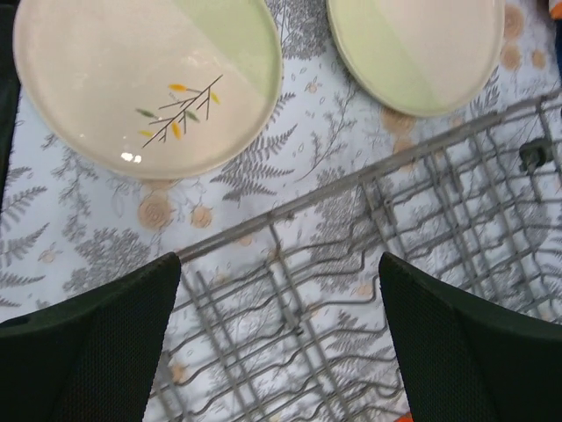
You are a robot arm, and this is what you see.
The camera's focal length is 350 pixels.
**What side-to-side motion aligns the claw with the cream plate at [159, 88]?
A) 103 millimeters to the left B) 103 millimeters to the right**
A)

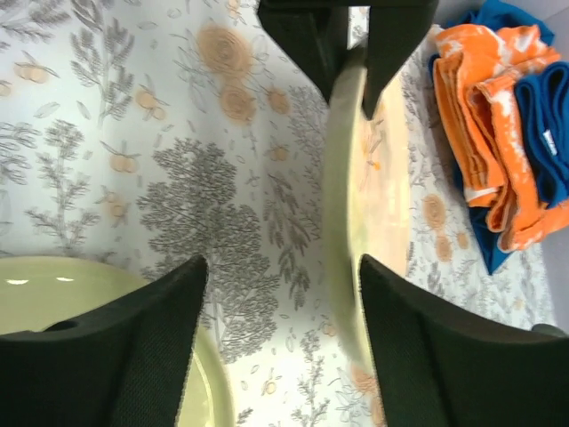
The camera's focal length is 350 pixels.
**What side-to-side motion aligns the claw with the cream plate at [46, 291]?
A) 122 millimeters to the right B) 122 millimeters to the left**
B)

